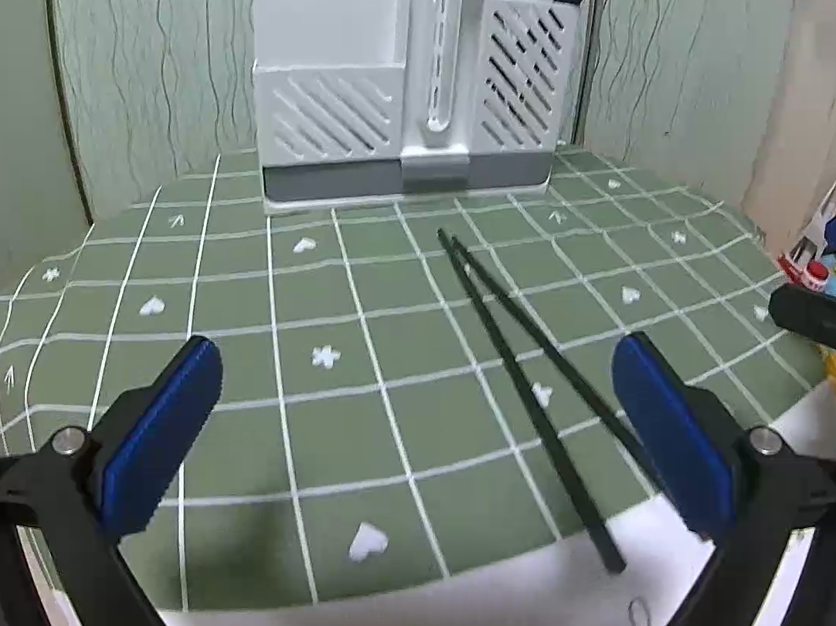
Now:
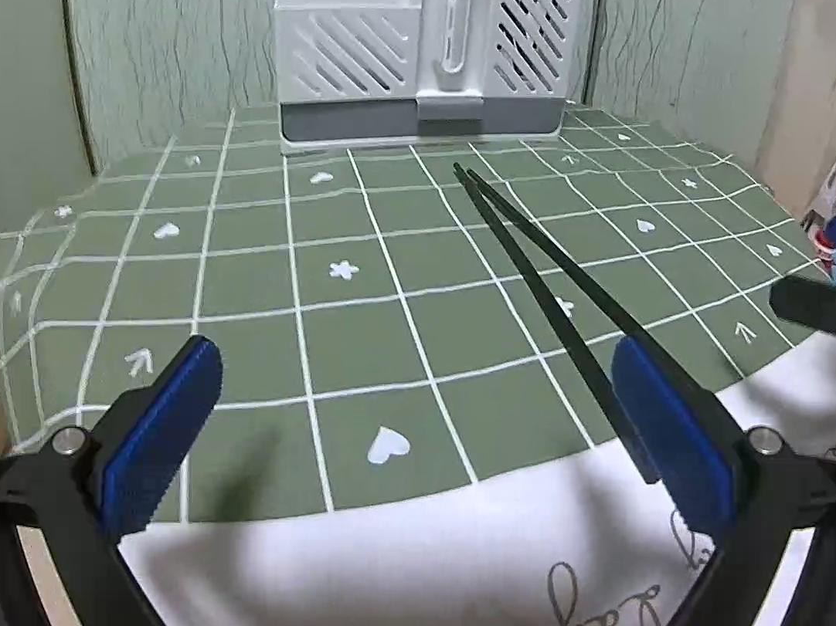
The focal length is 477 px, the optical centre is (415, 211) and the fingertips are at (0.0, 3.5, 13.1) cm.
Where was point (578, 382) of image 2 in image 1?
[551, 474]
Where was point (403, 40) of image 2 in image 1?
[387, 100]
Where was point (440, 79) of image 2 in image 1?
[426, 136]
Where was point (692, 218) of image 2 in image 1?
[678, 281]
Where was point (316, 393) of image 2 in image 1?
[300, 488]
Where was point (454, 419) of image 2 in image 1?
[430, 515]
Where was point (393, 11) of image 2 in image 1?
[377, 70]
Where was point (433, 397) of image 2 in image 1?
[411, 493]
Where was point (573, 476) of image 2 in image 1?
[539, 567]
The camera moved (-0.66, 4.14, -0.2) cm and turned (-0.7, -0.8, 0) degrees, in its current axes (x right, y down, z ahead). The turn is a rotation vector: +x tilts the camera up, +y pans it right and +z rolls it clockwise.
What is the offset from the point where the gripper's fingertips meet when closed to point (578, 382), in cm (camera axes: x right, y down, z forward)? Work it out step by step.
In image 1: (551, 474)
Lens distortion: too large to triangulate
Estimated depth ≈ 18.1 cm
Right of the camera ≈ 6.8 cm
Down from the camera ≈ 7.1 cm
From the fingertips = (right, down, depth) − fingertips = (6.8, 7.1, 18.1) − (0.0, 3.5, 13.1) = (6.8, 3.6, 5.0) cm
Would closing now pinch that exact spot? no
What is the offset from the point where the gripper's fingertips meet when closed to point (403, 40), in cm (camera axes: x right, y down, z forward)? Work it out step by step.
In image 1: (387, 100)
Lens distortion: too large to triangulate
Estimated depth ≈ 32.6 cm
Right of the camera ≈ -0.8 cm
Down from the camera ≈ -12.2 cm
From the fingertips = (right, down, depth) − fingertips = (-0.8, -12.2, 32.6) − (0.0, 3.5, 13.1) = (-0.8, -15.7, 19.5) cm
Would closing now pinch that exact spot? no
